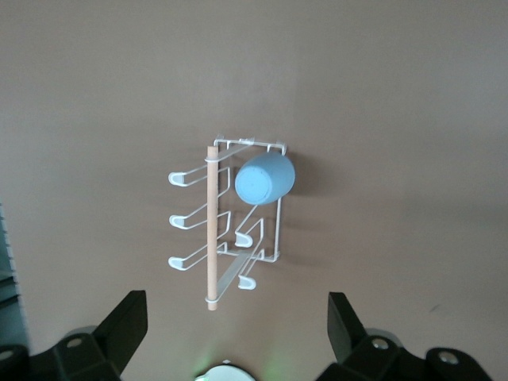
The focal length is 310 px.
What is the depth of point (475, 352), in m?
0.56
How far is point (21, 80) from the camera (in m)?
0.67
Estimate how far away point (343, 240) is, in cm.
56.9
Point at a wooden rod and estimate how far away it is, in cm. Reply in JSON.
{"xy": [212, 239], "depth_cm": 43.6}
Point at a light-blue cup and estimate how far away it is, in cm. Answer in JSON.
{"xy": [263, 178], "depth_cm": 40.6}
